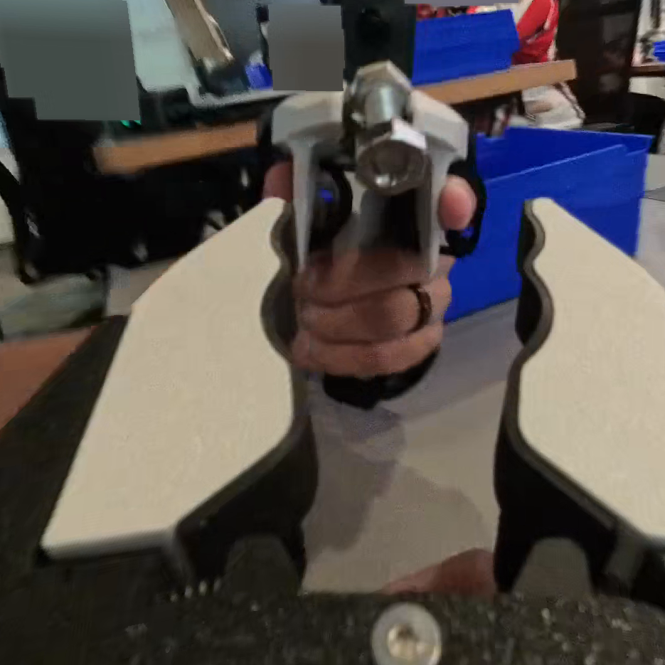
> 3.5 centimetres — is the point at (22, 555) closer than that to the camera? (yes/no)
no
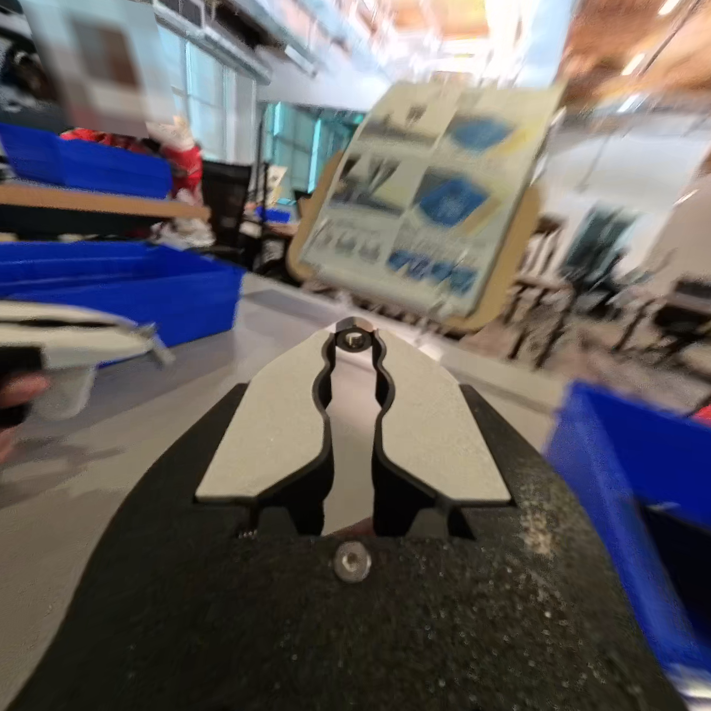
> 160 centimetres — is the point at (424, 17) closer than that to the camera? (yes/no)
no
